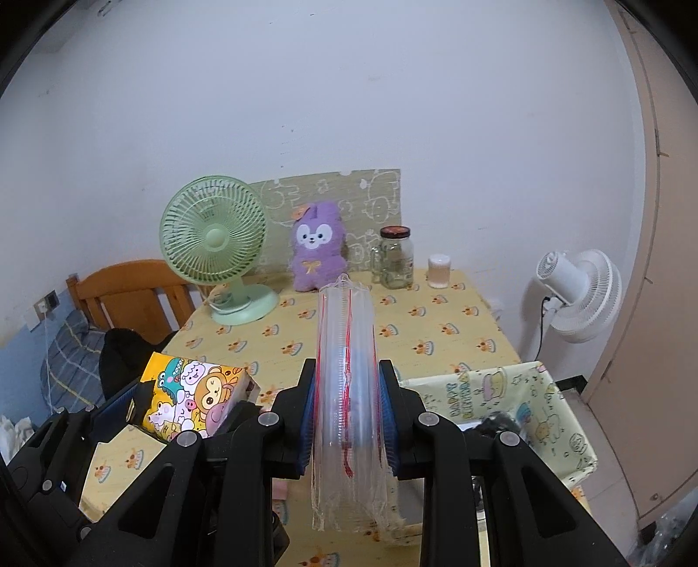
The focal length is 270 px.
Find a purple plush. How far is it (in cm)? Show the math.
Location: (318, 262)
Edge pixels: (293, 247), (341, 244)
Apparent span = √((341 − 293)² + (247 − 244)²) = 48 px
True span ≈ 12.1 cm
Depth = focal length × true span ÷ apparent span = 270 × 12.1 ÷ 48 = 68.1 cm
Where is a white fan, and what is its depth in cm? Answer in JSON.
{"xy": [575, 323], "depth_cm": 53.5}
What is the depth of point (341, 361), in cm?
10.0
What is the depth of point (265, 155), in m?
0.610
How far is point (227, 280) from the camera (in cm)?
51.2
